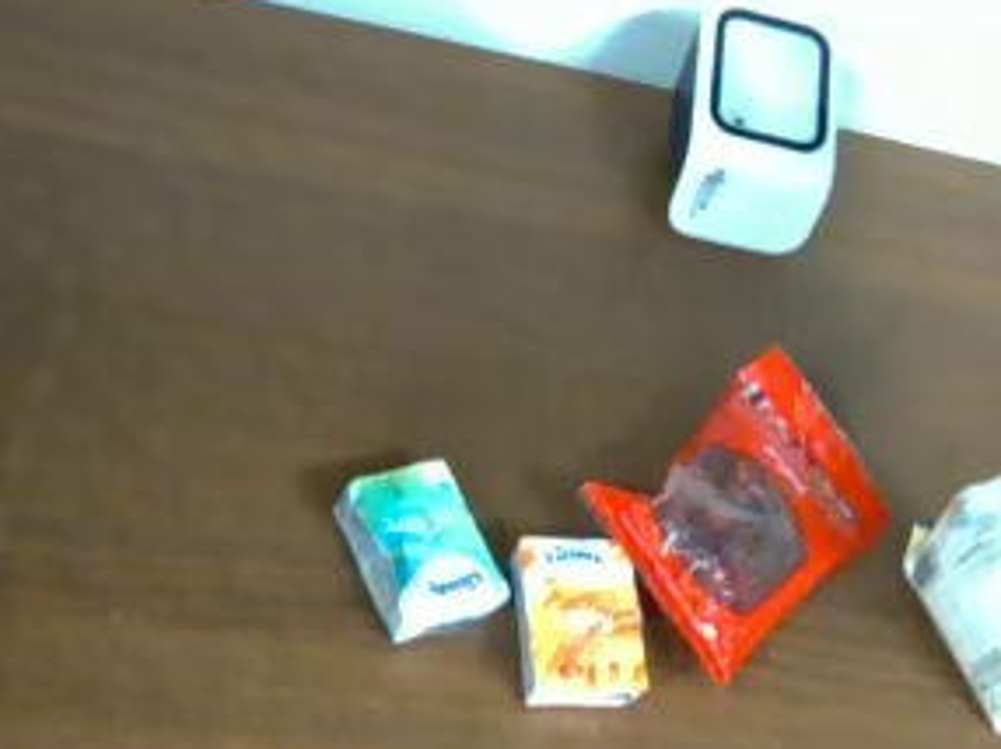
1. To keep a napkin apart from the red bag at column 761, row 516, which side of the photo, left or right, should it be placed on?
left
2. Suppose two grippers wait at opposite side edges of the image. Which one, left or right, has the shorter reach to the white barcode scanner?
right
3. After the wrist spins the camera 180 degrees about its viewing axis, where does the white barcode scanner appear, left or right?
left
